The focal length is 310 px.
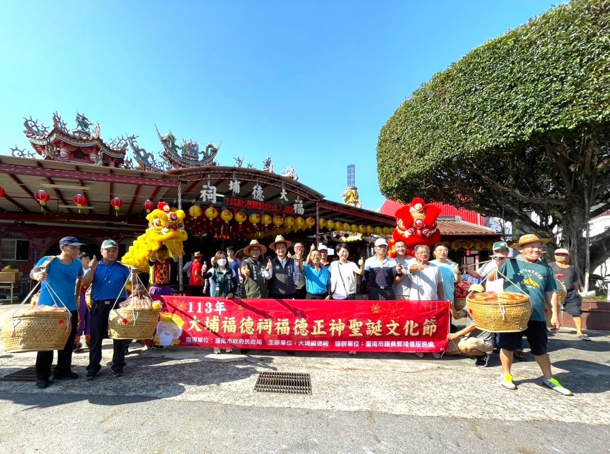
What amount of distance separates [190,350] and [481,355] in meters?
4.27

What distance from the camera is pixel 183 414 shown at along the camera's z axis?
2773mm

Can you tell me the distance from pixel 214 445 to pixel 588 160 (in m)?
10.3

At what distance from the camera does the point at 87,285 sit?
384 centimetres

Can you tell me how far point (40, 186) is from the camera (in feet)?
27.7

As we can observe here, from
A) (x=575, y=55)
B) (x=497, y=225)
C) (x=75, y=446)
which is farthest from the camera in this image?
(x=497, y=225)

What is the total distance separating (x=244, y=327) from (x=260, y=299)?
47 centimetres

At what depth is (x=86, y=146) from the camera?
16.7 m

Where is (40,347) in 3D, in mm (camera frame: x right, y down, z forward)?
(-2586, 1178, 2979)

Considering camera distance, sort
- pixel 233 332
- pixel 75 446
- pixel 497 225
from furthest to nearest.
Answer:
pixel 497 225 > pixel 233 332 > pixel 75 446

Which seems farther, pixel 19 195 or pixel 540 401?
pixel 19 195

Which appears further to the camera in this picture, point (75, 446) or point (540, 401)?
point (540, 401)

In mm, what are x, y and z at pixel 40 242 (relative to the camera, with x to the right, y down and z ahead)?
(-10759, 619, 12422)

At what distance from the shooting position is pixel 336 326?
449 centimetres

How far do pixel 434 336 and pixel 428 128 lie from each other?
6.82m

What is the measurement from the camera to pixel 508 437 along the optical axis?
97.4 inches

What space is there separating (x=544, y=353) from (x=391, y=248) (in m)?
2.95

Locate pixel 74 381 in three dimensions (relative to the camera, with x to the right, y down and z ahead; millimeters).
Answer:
(-2680, 1788, 3541)

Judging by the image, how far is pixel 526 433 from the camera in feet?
8.32

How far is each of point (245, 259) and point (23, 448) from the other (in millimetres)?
3210

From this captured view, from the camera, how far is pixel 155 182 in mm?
7723

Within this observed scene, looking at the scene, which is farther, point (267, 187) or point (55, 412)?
point (267, 187)

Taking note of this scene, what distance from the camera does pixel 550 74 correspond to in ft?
22.1
